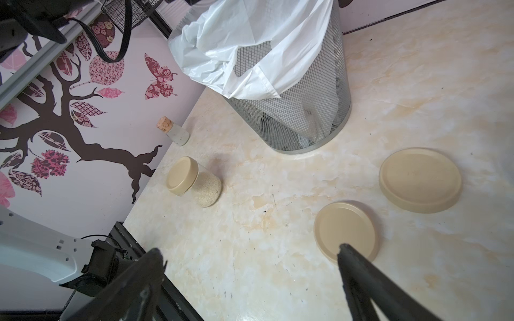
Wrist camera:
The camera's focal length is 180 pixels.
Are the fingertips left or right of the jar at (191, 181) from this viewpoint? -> Right.
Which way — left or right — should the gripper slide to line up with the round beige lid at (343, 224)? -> Right.
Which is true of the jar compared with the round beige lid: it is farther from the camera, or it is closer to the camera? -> Farther.
